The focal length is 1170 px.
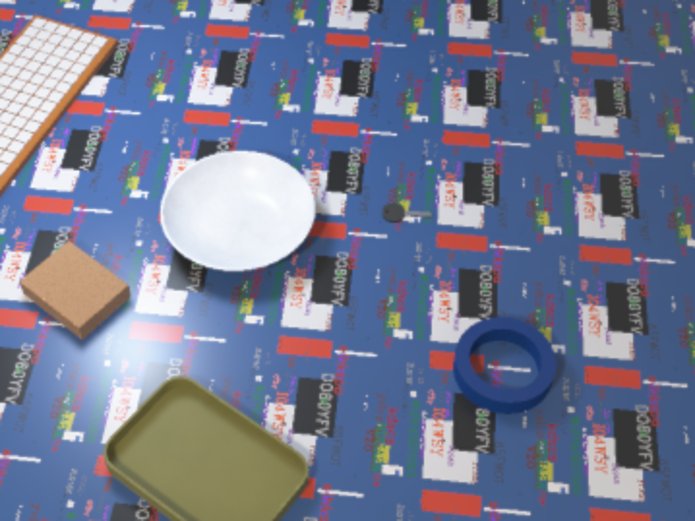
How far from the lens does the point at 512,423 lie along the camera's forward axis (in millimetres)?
1234

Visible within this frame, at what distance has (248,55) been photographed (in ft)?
5.126

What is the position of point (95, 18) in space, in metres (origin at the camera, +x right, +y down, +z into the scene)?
(-0.350, -0.337, 1.601)

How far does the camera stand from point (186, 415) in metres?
1.225

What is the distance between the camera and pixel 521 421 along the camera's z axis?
4.055 feet

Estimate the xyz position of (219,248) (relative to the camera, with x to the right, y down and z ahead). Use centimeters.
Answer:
(-14.9, -1.3, 135.7)

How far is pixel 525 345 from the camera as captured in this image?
1.284 metres

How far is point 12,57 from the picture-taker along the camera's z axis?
152.6 cm

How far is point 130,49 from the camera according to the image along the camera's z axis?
1565 millimetres

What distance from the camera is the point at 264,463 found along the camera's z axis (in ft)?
3.917

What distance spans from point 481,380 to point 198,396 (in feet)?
0.979

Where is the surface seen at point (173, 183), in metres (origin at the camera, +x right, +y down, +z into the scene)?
(-0.206, -0.091, 1.372)

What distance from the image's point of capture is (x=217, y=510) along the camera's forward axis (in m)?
1.162
